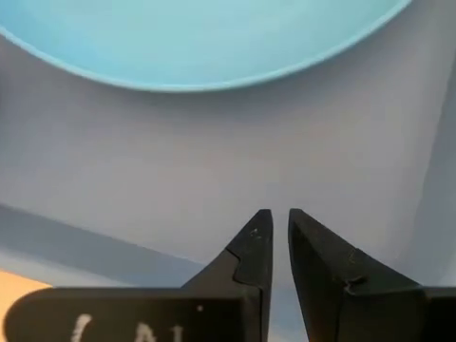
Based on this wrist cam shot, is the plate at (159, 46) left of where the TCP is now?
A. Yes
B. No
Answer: A. Yes
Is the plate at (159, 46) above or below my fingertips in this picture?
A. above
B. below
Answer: A. above
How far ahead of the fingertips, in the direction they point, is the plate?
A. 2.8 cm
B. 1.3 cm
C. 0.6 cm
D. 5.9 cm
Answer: D. 5.9 cm
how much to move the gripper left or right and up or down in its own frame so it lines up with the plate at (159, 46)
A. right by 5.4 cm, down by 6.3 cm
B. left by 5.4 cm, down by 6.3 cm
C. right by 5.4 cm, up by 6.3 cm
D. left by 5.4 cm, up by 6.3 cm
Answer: D. left by 5.4 cm, up by 6.3 cm
